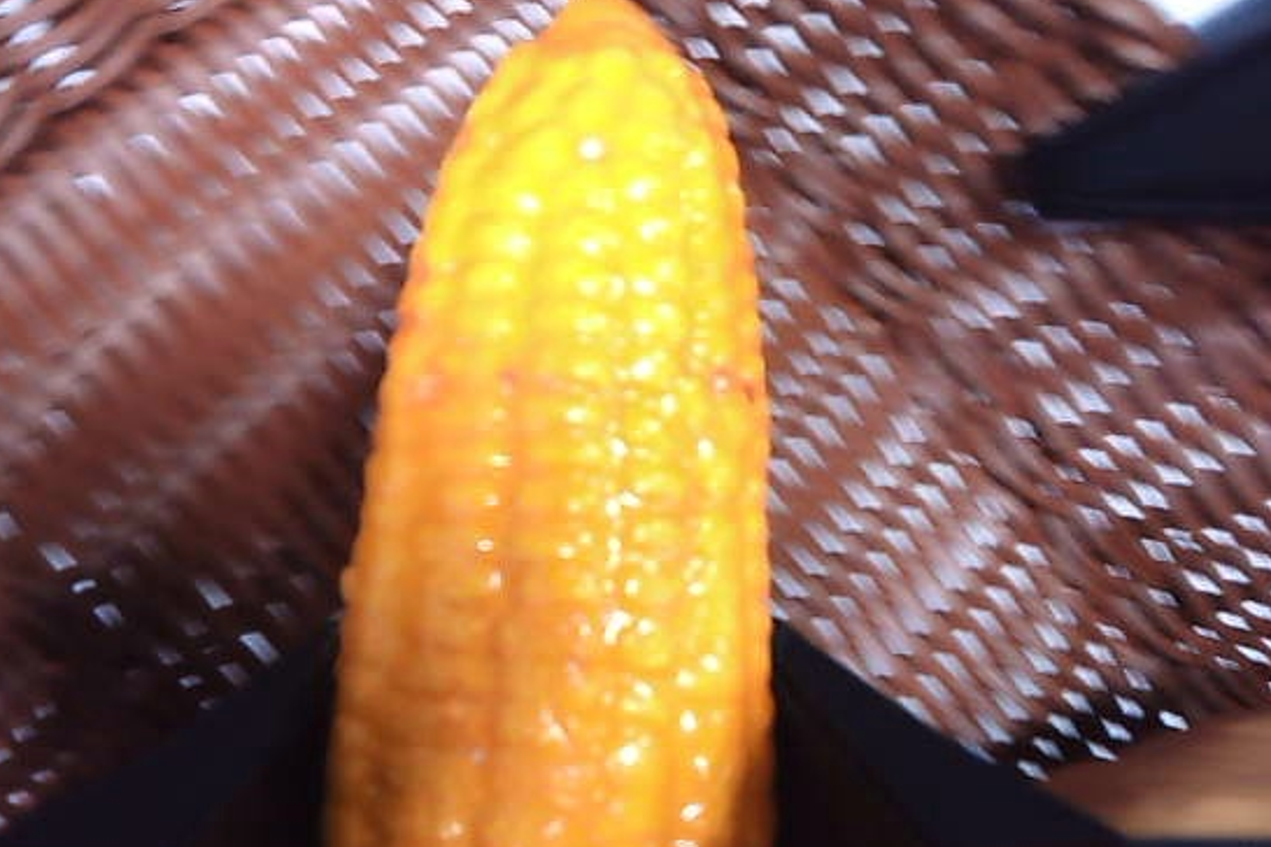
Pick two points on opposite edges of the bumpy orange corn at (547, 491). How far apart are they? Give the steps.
Real span ≈ 4.2 cm
Edges: (366, 489), (766, 495)
Span in the image = √((766 - 366)² + (495 - 489)²) = 400 px
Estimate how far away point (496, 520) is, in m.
0.098
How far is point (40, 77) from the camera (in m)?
0.164
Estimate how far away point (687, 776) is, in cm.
9.6
